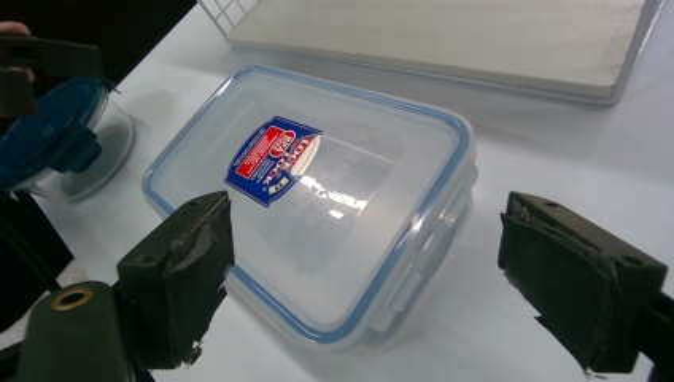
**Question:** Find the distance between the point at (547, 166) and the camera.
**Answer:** I'd say 20.4 cm.

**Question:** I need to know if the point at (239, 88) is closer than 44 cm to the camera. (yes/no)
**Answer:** yes

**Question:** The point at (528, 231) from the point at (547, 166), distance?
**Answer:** About 14.8 cm.

